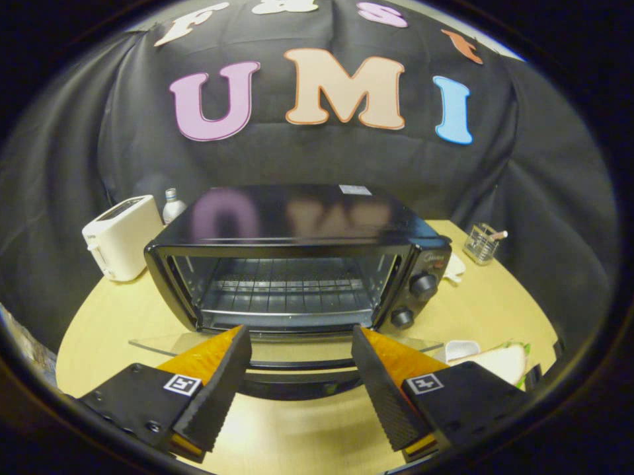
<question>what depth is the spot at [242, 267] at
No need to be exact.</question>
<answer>36 centimeters</answer>
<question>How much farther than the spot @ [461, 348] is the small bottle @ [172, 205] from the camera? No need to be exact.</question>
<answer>16 centimeters</answer>
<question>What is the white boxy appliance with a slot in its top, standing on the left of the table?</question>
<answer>A toaster</answer>
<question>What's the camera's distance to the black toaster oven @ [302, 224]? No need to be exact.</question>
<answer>22 centimeters</answer>
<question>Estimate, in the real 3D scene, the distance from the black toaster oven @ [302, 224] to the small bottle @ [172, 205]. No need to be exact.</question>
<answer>33 centimeters</answer>
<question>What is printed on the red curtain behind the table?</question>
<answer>The curtain is black, not red, and it has colourful cut-out letters on it, including "UMI".</answer>
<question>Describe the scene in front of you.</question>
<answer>A black appliance with its glass door folded down sits on a light wood table, with my two gripper fingers in front of it. A white appliance and a bottle stand to the left, while a wire holder and some food with green leaves are on the right. Behind the table hangs a dark cloth decorated with large colourful letters.</answer>
